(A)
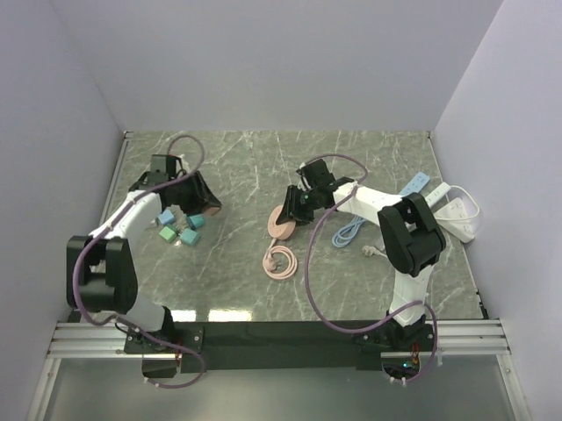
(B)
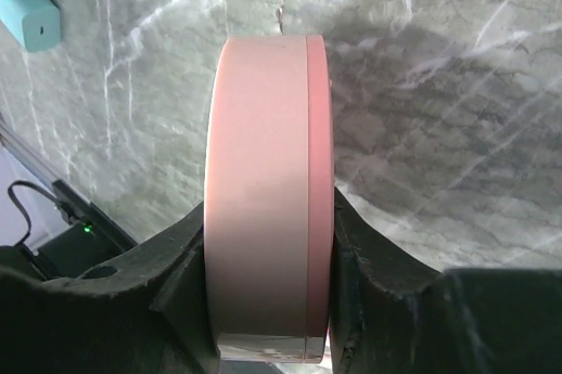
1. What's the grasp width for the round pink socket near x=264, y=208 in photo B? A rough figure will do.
3 centimeters.
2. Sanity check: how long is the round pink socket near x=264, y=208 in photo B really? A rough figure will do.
8 centimeters.
